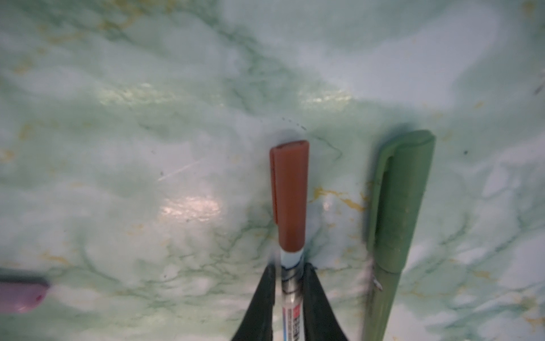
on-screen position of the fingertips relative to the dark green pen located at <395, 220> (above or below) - Below.
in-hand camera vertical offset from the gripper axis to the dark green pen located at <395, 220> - Up by 34 millimeters.
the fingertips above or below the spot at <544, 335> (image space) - Above.
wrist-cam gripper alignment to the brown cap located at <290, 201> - Right by 2 millimeters and up by 47 millimeters.
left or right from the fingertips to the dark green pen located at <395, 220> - Right.
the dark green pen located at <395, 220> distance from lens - 79 millimeters.
